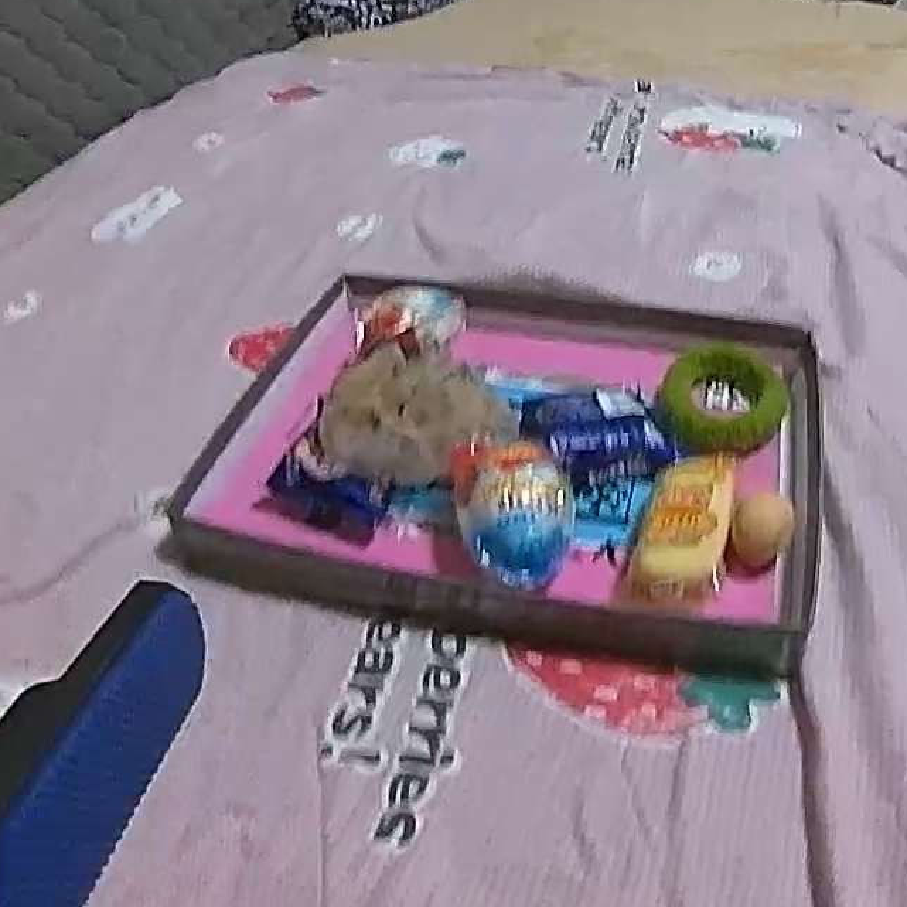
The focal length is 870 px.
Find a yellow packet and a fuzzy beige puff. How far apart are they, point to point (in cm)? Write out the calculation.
Yellow packet: at (684, 515), depth ~ 38.6 cm
Fuzzy beige puff: at (401, 416), depth ~ 41.4 cm
Gap across the image ~ 14.0 cm
Depth gap = 41.4 - 38.6 = 2.8 cm
Total distance = sqrt(gap across the image**2 + depth gap**2) = sqrt(14.0**2 + 2.8**2) = 14.3 cm
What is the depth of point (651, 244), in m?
0.641
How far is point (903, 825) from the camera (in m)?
0.273
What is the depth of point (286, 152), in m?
0.782
